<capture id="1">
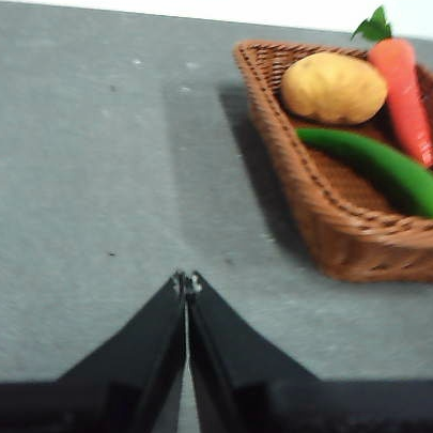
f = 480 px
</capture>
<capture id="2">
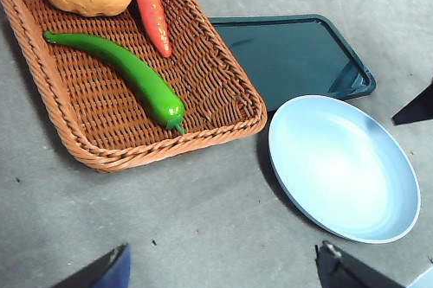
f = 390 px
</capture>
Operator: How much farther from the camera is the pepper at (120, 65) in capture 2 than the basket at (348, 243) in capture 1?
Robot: 121 millimeters.
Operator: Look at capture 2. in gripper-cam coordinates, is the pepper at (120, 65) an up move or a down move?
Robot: Up.
